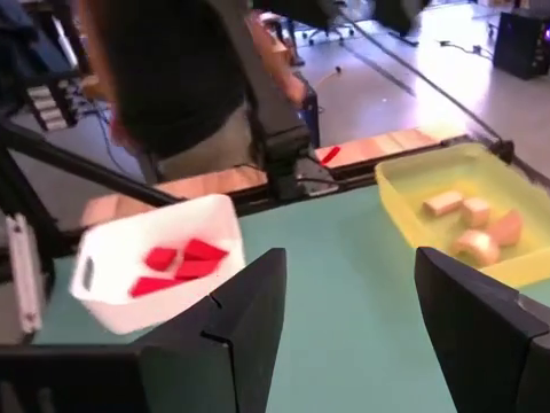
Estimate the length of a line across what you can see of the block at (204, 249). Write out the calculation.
Real size: about 4.9 cm
Edges: (185, 249), (220, 249)
Size in the image = 220 - 185 = 35 px
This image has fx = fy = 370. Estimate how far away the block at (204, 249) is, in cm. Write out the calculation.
Depth = focal length * real size / size in the image = 370 * 4.9 / 35 = 51.8 cm
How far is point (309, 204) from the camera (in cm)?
63.1
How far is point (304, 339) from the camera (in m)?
0.432
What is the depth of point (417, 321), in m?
0.436
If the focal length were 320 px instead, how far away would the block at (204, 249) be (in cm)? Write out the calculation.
Depth = focal length * real size / size in the image = 320 * 4.9 / 35 = 44.8 cm
